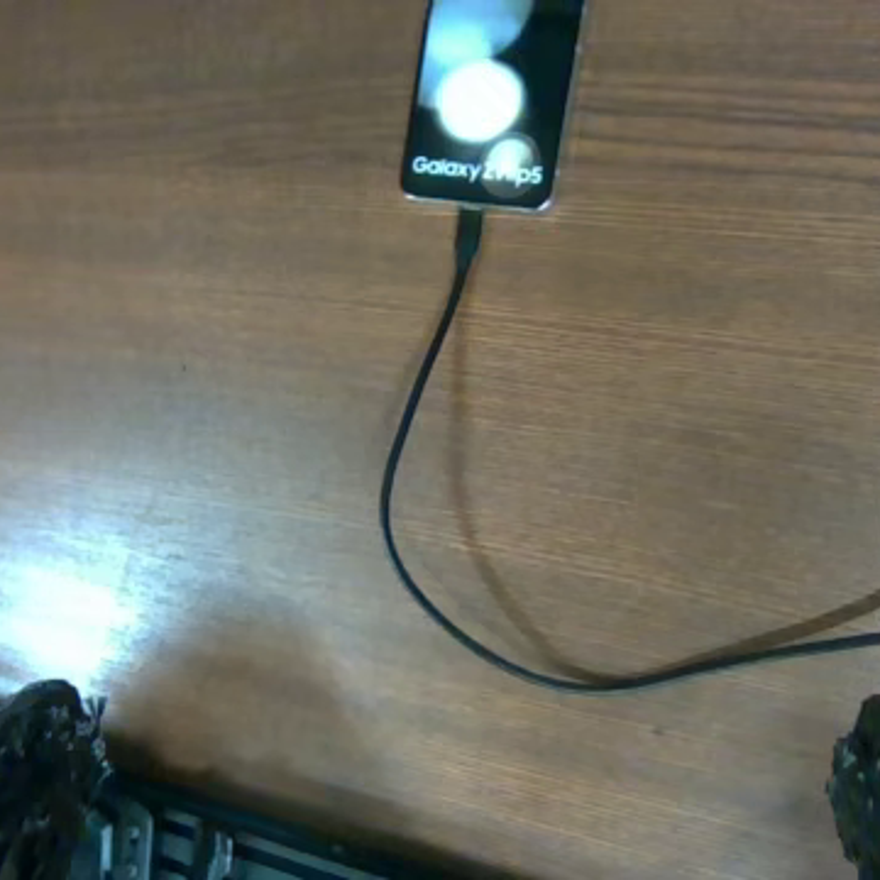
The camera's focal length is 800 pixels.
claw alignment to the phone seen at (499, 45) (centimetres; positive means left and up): [-0.9, +8.4]
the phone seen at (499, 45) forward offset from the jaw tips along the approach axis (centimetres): 30.5
